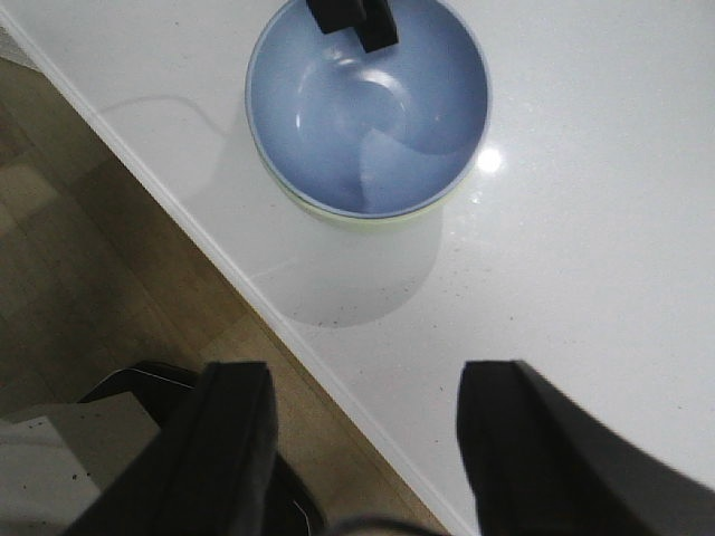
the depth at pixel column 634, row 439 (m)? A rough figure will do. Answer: approx. 0.32m
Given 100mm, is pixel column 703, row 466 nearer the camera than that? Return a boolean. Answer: false
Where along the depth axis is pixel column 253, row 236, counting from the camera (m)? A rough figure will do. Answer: approx. 0.36m
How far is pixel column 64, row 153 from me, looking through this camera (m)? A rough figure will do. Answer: approx. 1.19m
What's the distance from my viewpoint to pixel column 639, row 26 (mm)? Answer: approx. 422mm
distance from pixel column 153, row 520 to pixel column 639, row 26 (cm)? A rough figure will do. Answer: approx. 47cm
